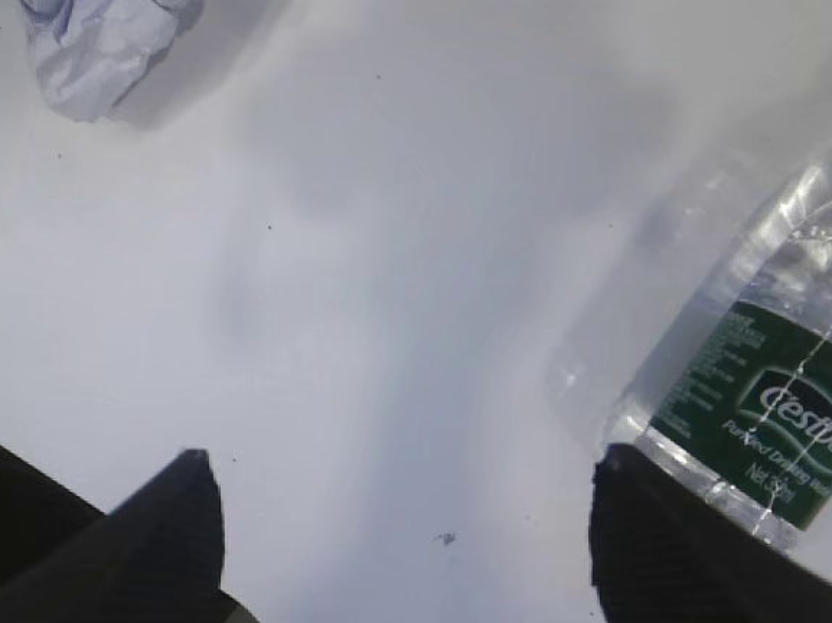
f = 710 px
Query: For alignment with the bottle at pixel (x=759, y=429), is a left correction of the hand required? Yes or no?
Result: No
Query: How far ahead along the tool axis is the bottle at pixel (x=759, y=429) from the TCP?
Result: Roughly 3 in
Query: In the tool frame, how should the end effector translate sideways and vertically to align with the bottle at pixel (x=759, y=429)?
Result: Right: 4 in / down: 2 in
